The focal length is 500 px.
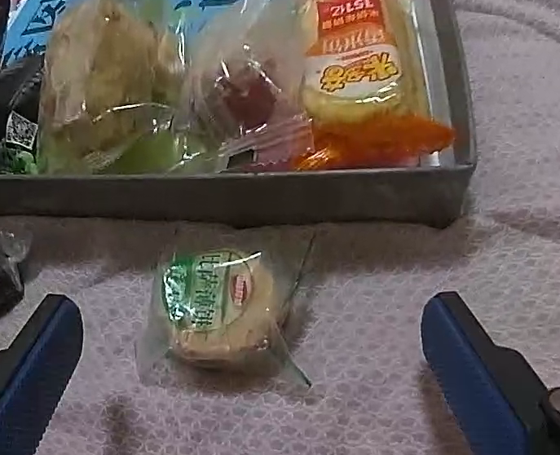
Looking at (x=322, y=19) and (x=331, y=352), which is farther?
(x=322, y=19)

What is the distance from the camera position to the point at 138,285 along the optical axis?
16.4 centimetres

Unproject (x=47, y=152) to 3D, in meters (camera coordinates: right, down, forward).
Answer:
(-0.085, -0.026, 0.168)

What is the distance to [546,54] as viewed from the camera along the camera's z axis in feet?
0.608

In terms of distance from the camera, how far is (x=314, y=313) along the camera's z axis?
5.86 inches

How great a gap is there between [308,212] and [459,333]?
0.068m

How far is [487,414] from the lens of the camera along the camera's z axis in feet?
0.269

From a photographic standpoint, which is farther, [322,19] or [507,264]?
[322,19]

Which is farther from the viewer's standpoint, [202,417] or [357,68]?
[357,68]

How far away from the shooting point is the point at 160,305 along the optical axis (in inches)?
5.47

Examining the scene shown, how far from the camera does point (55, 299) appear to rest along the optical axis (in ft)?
0.355

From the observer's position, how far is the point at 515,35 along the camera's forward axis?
0.193 meters

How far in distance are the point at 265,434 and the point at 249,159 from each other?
0.079 metres

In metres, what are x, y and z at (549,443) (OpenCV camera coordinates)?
(0.045, 0.037, 0.069)

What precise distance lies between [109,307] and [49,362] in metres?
0.068

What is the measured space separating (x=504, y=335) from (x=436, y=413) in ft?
0.096

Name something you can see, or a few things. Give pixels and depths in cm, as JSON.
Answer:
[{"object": "green-labelled biscuit", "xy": [219, 311], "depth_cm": 13.5}]

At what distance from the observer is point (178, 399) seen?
5.56 inches
